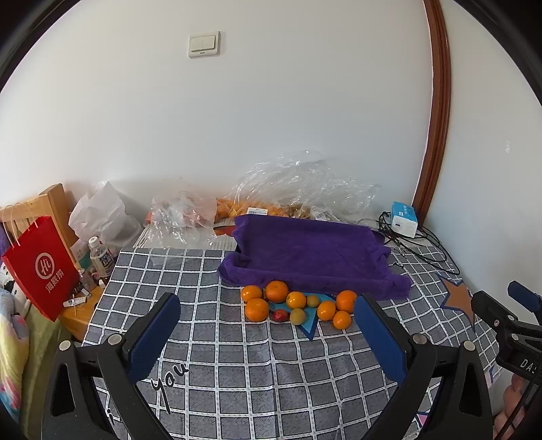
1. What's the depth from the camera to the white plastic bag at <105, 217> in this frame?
About 47.4 centimeters.
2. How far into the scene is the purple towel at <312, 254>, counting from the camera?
About 46.2 centimeters.
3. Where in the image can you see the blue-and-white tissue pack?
<403, 218>
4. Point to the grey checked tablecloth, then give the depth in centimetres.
<244, 372>, 23.9 centimeters
